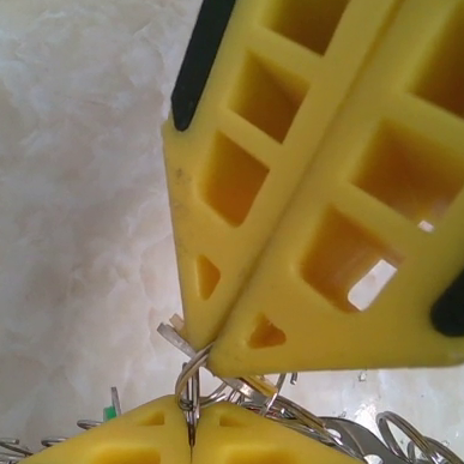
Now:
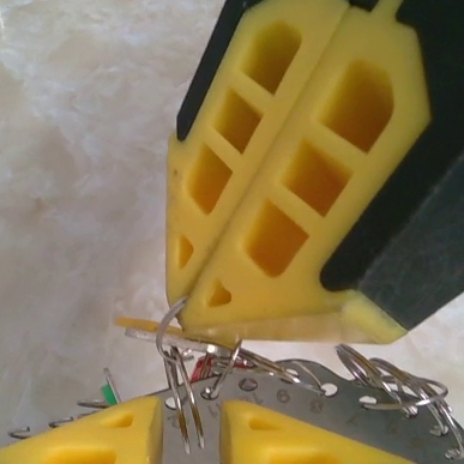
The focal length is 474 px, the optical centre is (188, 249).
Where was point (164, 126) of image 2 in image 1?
[121, 77]
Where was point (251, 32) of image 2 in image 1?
moved
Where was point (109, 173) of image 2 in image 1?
[60, 129]
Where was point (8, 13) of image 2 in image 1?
out of view
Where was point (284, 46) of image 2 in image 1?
moved
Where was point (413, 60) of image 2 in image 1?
moved
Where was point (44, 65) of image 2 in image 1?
out of view
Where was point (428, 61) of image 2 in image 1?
moved
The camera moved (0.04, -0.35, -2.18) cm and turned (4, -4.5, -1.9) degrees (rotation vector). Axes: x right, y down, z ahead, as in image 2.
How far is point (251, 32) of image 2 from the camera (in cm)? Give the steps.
Match in image 1: it moved, so can't triangulate
Depth: about 8.1 cm
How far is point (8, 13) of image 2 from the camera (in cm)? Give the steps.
Match in image 1: out of view, so can't triangulate
Depth: about 40.5 cm
